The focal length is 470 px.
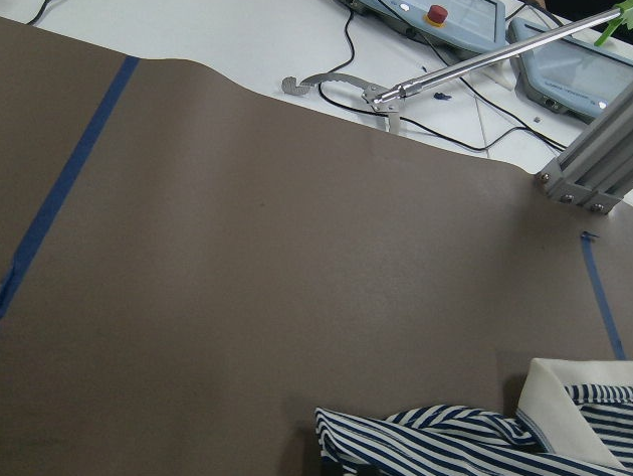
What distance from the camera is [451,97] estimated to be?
0.677 m

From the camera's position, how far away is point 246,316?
0.893 feet

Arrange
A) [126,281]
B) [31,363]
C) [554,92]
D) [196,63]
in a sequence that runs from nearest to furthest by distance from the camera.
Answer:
1. [31,363]
2. [126,281]
3. [196,63]
4. [554,92]

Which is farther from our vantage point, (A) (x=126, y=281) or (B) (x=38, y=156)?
(B) (x=38, y=156)

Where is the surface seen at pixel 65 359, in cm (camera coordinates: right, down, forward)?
(-12.4, 6.0, 23.1)

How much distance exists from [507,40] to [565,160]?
0.511m

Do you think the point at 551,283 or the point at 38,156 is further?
the point at 551,283

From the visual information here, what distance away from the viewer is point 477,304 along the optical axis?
0.329 metres

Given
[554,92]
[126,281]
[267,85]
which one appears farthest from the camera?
[554,92]

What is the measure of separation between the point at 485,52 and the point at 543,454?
2.055ft

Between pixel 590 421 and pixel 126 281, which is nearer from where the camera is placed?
pixel 126 281

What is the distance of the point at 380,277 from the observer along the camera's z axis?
317 millimetres

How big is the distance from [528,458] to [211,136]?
291 millimetres

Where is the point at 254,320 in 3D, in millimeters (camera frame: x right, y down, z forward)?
(-36, 48, 272)

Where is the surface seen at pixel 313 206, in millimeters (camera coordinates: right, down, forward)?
(-2, -22, 336)

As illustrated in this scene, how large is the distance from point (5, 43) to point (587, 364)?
1.536ft

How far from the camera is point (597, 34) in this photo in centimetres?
93.9

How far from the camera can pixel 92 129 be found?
1.039 feet

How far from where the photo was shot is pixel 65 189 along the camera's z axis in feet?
0.933

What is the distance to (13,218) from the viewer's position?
0.264 metres

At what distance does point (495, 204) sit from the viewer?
15.59 inches

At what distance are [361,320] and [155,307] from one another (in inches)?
4.84

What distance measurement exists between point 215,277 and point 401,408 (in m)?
0.133
